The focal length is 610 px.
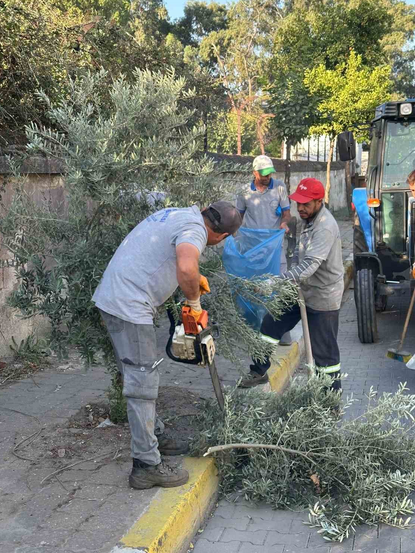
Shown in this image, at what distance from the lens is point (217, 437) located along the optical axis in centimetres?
351

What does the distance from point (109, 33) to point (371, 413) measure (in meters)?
5.41

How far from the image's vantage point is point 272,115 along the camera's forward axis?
13102 millimetres

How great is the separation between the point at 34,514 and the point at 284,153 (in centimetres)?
2240

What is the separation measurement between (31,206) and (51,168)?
1.98 meters

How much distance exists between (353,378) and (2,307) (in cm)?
324

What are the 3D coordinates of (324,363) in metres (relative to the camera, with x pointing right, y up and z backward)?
(0.88, -0.65, -4.59)

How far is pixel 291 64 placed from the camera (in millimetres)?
17843

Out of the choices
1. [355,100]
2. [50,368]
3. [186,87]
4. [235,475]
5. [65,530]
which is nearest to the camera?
[65,530]

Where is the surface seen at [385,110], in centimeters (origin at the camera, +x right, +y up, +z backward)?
(204, 189, -701)

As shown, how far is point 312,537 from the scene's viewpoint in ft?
10.4

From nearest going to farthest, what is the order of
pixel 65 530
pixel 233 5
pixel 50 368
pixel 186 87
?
pixel 65 530 < pixel 50 368 < pixel 186 87 < pixel 233 5

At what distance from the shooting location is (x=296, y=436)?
3.45m

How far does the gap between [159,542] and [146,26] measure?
115 ft

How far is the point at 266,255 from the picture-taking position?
5.14 meters

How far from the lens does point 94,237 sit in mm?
3643

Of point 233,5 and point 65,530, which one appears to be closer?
point 65,530

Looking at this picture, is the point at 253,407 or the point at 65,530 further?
the point at 253,407

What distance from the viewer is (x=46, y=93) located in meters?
5.85

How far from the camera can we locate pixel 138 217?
3.73 m

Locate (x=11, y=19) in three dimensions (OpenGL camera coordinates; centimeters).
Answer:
(-175, 230, -548)

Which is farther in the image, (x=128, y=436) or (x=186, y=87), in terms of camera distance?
(x=186, y=87)

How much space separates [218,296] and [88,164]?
1134mm
